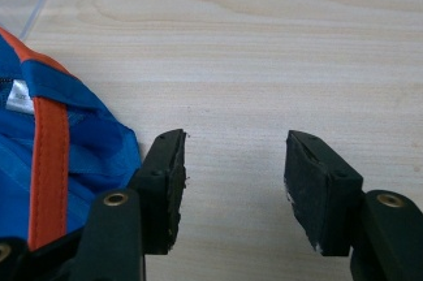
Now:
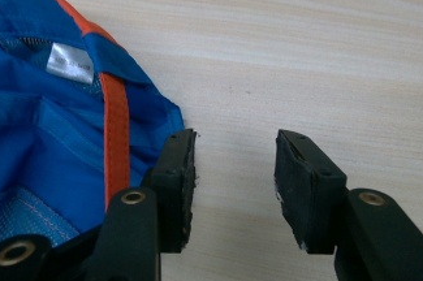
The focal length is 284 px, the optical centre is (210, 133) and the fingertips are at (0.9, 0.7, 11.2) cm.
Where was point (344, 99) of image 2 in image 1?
[308, 108]
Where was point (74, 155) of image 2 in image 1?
[22, 188]
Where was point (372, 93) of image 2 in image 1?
[339, 98]
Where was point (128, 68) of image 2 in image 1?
[75, 94]
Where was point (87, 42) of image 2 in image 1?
[24, 68]
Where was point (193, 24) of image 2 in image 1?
[153, 50]
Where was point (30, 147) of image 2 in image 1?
out of view
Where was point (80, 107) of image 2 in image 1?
[27, 137]
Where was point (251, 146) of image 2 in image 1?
[211, 165]
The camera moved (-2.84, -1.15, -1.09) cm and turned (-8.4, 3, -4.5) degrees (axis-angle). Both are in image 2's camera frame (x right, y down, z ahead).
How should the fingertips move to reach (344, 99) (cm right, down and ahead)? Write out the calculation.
Same point in image 1: (308, 108)
Lens distortion: small
Without the rotation = (308, 108) rotated by (8.4, -3, 4.5) degrees = (297, 73)
Disparity in x = 297 - 344 = -47 px
Pixels from centre = 297 - 210 = 87 px
Depth = (focal length × move right - pixels from centre × move ahead) / disparity = (284 × (-2.84) - 87 × (-1.09)) / (-47) = (-806.56 - (-94.83)) / (-47) = -711.73 / (-47) = 15.1 cm
Right of the camera = (x - centre x) × depth / focal length = (344 - 210) × 15.1 / 284 = 7.1 cm
Down from the camera = (y - centre y) × depth / focal length = (99 - 133) × 15.1 / 284 = -1.8 cm
Offset = (right, down, depth) - fingertips = (7.1, -1.8, 15.1) - (0.9, 0.7, 11.2) = (6.2, -2.5, 3.9) cm
If I closed now, would that point be between the fingertips? no
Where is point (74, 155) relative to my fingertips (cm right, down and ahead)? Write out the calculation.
Same point in image 1: (22, 188)
Lens distortion: small
Without the rotation = (22, 188) rotated by (8.4, -3, 4.5) degrees = (0, 131)
Disparity in x = 0 - 74 = -74 px
Pixels from centre = 0 - 210 = -210 px
Depth = (focal length × move right - pixels from centre × move ahead) / disparity = (284 × (-2.84) - (-210) × (-1.09)) / (-74) = (-806.56 - 228.9) / (-74) = -1035.46 / (-74) = 14.0 cm
Right of the camera = (x - centre x) × depth / focal length = (74 - 210) × 14.0 / 284 = -6.7 cm
Down from the camera = (y - centre y) × depth / focal length = (155 - 133) × 14.0 / 284 = 1.1 cm
Offset = (right, down, depth) - fingertips = (-6.7, 1.1, 14.0) - (0.9, 0.7, 11.2) = (-7.6, 0.4, 2.8) cm
If I closed now, would that point be between the fingertips? no
